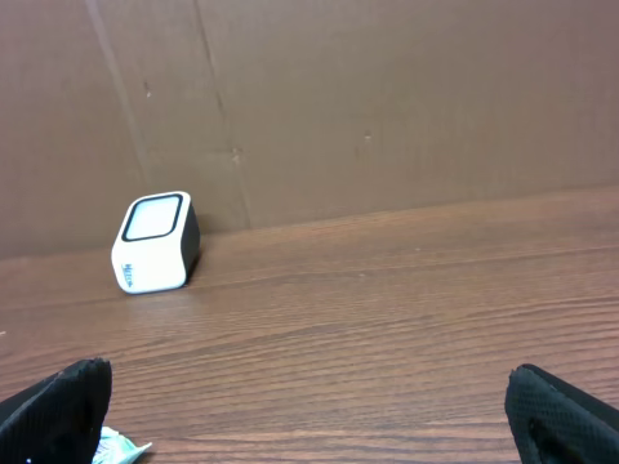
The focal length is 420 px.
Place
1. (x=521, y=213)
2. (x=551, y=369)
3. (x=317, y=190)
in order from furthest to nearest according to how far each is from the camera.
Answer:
(x=317, y=190), (x=521, y=213), (x=551, y=369)

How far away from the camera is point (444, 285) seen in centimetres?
43.8

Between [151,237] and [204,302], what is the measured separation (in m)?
0.110

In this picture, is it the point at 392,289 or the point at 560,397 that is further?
the point at 392,289

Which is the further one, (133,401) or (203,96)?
(203,96)

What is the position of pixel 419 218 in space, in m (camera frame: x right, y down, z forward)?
(0.155, -0.019, 0.590)

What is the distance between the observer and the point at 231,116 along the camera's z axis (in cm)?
59.1

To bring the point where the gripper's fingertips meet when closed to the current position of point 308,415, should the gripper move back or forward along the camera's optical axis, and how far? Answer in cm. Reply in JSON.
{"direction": "forward", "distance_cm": 22.0}

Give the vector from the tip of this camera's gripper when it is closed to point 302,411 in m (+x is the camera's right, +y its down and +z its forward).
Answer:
(-0.005, 0.103, 0.225)

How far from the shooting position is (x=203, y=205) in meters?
0.654

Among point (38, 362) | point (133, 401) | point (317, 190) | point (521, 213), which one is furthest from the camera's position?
point (317, 190)

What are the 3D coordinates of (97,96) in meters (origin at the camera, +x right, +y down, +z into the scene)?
(-0.302, -0.194, 0.591)

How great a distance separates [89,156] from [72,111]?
68mm

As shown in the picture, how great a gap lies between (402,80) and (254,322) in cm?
36.7

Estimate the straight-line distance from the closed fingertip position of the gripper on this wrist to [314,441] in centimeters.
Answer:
23.0

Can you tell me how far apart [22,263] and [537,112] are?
81.9 cm

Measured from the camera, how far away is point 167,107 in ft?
1.940

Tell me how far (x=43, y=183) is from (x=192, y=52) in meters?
0.329

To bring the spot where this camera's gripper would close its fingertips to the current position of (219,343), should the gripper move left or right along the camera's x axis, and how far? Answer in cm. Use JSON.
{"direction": "left", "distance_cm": 8.8}

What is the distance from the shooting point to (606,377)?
0.301 meters

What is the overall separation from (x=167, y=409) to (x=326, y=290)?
7.87 inches

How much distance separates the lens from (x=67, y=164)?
64.0 centimetres

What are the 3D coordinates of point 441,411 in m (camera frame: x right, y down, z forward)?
(0.095, 0.129, 0.299)

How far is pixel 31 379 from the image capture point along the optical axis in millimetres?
408

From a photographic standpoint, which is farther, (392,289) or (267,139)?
(267,139)

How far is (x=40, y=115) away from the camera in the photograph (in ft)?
2.000

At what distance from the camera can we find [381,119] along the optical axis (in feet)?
1.897
